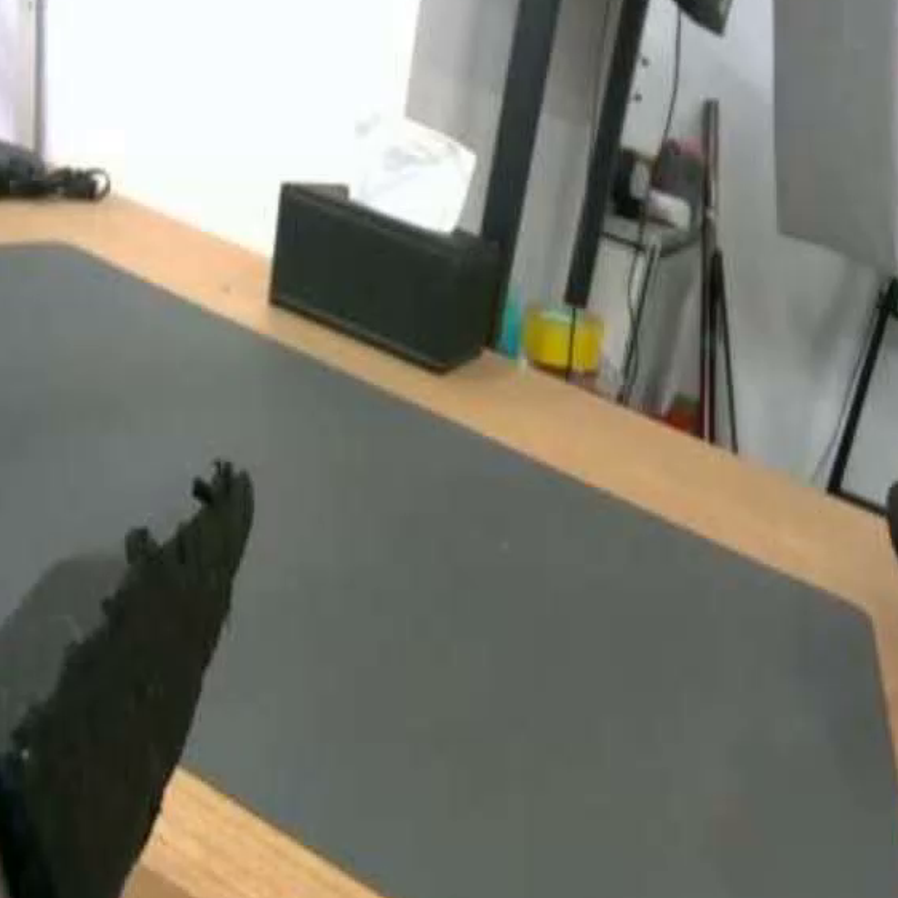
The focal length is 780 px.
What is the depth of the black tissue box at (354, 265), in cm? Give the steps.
Real span ≈ 23.8 cm
Opposite edges: (277, 237), (495, 317)
Span in pixels = sqrt((495 - 277)^2 + (317 - 237)^2) = 232 px
Depth = focal length * real span / span in pixels = 780 * 23.8 / 232 = 80.0 cm
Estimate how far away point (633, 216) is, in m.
2.299
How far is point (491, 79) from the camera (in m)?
1.051
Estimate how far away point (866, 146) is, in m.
1.623
